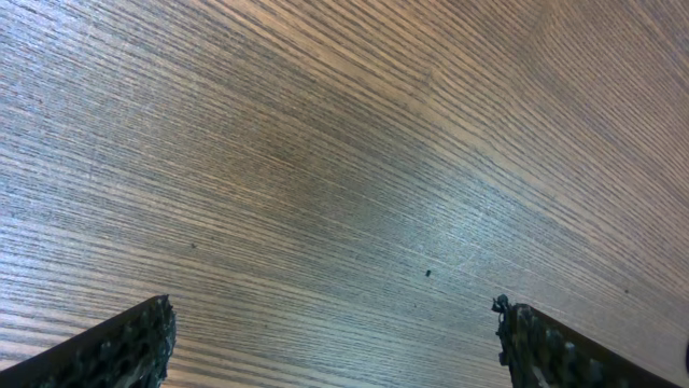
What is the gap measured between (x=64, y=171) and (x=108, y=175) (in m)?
0.012

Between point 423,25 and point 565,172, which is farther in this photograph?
point 565,172

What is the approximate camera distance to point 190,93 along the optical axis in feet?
0.388

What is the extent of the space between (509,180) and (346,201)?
0.285 feet

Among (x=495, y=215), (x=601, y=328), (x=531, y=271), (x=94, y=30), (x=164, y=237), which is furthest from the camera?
(x=601, y=328)

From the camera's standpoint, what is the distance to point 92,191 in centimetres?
11.7

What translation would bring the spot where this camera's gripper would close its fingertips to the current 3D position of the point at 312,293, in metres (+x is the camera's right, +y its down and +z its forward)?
(-0.014, 0.011, 0.062)

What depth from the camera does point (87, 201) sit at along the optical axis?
0.118 meters

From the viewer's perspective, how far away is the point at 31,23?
100 mm

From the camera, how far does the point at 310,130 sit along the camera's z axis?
0.136 metres

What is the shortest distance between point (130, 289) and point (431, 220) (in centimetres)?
12.9

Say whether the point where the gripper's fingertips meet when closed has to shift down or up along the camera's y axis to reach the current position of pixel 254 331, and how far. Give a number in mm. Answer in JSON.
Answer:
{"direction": "down", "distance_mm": 26}

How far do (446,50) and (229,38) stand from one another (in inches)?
3.36

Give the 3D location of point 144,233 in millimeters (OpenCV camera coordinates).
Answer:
(-73, 14, 127)

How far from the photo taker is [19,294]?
119 mm

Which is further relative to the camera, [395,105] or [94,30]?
[395,105]

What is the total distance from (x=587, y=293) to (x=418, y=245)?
0.139 m

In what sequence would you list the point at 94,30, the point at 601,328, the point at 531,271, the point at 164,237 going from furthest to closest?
the point at 601,328
the point at 531,271
the point at 164,237
the point at 94,30

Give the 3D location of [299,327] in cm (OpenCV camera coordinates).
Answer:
(-2.1, 6.1, 16.0)

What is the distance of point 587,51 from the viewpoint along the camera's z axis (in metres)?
0.167

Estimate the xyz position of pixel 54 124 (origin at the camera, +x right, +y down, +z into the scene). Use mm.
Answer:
(-92, -22, 109)

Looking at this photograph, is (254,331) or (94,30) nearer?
(94,30)

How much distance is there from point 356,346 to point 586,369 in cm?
12.3

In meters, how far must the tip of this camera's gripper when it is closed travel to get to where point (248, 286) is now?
0.065

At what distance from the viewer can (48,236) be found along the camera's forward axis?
0.117 m

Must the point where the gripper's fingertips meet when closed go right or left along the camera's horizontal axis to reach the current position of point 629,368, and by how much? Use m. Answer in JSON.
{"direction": "right", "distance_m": 0.052}

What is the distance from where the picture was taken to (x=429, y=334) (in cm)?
18.8
